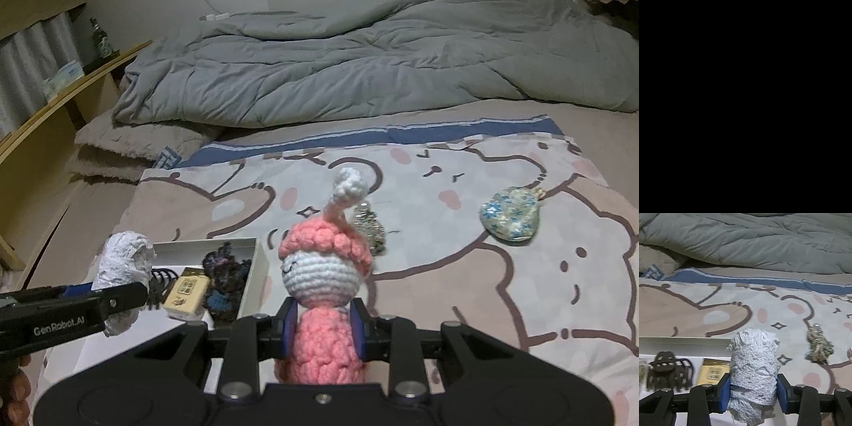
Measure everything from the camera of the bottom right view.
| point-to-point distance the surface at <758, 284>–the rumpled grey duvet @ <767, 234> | 0.305 m |
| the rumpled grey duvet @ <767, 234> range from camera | 0.728 m |
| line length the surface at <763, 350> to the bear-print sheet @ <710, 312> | 0.342 m |
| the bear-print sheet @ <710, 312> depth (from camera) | 0.469 m |
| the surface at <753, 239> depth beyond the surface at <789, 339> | 0.267 m |
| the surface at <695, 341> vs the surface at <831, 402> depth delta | 0.257 m |
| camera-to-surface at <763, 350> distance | 0.146 m |
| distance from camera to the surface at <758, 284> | 0.565 m |
